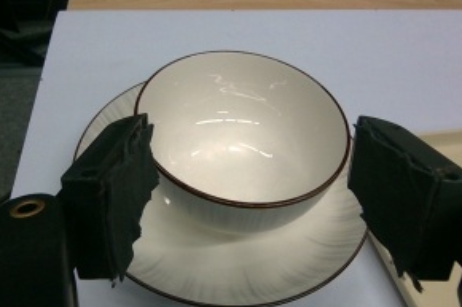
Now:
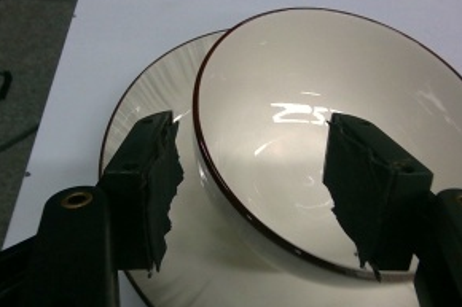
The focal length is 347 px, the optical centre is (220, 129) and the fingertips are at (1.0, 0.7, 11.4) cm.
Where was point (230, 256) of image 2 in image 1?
[193, 240]
